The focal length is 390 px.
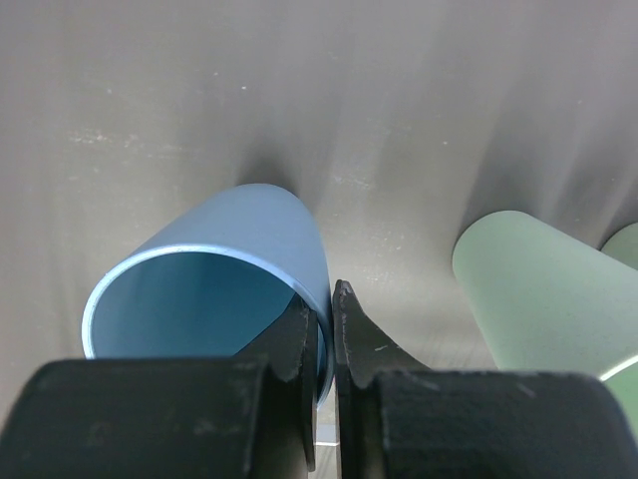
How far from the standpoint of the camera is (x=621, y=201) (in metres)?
0.240

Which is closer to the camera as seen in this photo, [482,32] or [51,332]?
[482,32]

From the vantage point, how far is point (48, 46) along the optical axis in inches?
6.99

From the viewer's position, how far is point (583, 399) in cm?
3.2

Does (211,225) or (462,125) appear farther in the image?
(462,125)

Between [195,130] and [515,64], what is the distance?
0.168 m

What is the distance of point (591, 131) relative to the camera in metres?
0.217

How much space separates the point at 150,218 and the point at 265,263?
0.140 m

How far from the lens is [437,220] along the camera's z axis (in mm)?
236

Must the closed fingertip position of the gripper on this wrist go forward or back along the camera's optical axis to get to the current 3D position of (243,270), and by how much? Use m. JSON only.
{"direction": "forward", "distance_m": 0.058}

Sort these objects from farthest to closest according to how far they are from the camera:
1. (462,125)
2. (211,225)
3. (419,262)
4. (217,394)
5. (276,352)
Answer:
(419,262)
(462,125)
(211,225)
(276,352)
(217,394)

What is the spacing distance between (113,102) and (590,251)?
9.42 inches

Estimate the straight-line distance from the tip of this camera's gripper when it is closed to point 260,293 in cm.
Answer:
6.0

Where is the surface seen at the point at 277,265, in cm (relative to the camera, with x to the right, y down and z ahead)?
(-1.3, 0.7, 11.1)

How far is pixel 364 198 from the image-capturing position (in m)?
0.226

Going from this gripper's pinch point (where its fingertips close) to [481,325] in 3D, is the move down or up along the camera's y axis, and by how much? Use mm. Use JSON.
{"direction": "down", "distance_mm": 25}

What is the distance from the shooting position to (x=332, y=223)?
0.758ft

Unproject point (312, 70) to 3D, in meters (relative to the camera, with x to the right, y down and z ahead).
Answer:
(-0.006, -0.084, 0.191)

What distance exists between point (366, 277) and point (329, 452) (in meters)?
0.176

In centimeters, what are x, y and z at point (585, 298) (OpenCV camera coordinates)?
(10.0, 2.2, 14.7)

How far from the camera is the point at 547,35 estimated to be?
192 mm

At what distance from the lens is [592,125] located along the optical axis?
0.215 meters

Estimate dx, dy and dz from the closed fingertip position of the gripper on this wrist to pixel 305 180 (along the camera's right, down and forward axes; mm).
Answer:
(-11, -53, 68)

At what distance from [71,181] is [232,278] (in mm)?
103

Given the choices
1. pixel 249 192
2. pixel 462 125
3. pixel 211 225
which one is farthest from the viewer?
pixel 462 125
